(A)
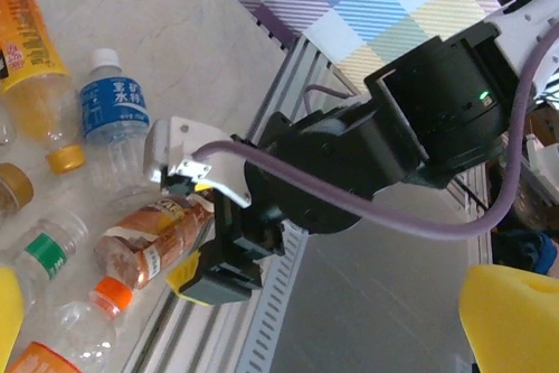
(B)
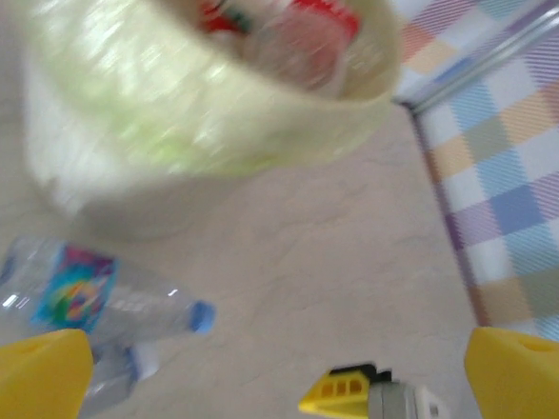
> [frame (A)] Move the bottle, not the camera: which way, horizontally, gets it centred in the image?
Right.
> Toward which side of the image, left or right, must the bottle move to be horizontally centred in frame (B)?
Right.
